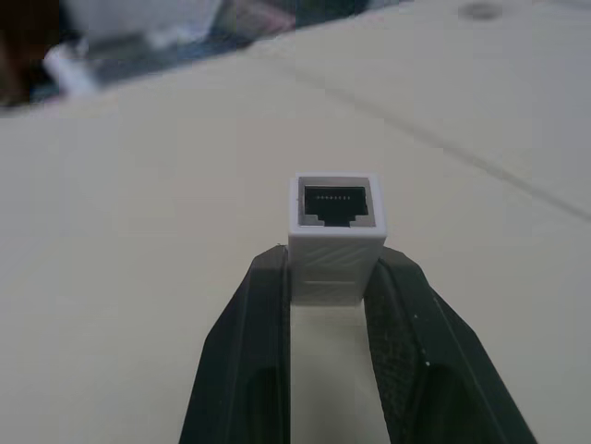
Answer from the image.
> is the white coupler seen at (335, 217) further away than 10cm from cam
no
> Which object lies further away from the lens, the point at (353, 277) or the point at (456, 161)?
the point at (456, 161)
> Estimate the true distance between the white coupler seen at (335, 217) and the point at (353, 277).
1.6cm
> Taking depth into account, what's the distance between the point at (355, 264) and the point at (456, 161)?
16.7cm
> what is distance of the point at (348, 185) to the camera
8.3cm
> Length of the straight line joining the point at (382, 264) and the point at (348, 185)?
1.9cm
> quick q: the point at (293, 224) under 10cm from the cam?
yes
